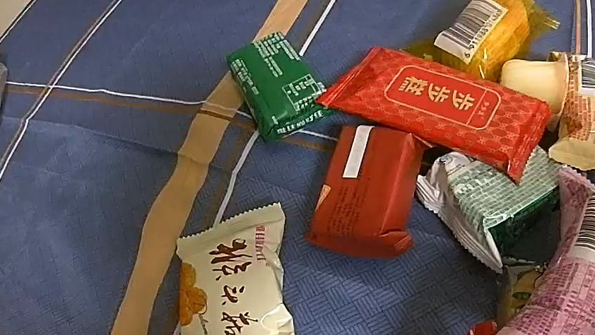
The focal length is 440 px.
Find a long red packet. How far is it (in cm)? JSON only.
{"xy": [438, 107], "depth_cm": 22.3}
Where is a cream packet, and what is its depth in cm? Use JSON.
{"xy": [235, 305], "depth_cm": 20.4}
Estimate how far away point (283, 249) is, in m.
0.23
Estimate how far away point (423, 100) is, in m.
0.23
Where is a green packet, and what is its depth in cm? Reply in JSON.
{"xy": [276, 83], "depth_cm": 24.8}
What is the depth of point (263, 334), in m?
0.20
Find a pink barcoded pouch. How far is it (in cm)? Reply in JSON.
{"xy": [572, 290], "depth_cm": 14.9}
